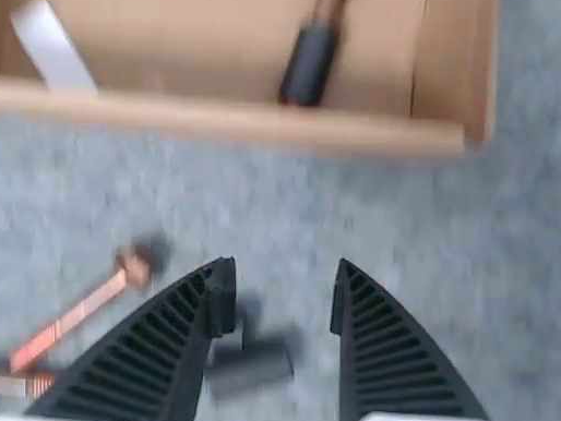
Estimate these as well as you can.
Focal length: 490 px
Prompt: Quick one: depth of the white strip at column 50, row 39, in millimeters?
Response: It's 211 millimeters away.

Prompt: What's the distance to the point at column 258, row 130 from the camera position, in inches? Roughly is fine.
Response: It's 6 inches away.

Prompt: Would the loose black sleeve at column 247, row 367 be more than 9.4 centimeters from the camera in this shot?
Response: yep

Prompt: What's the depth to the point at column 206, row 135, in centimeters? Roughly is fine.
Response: The camera is 20 centimeters from the point at column 206, row 135.

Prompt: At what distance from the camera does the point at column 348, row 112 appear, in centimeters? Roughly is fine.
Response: Looks like 21 centimeters.

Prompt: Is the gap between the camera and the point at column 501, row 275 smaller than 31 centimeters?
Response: yep

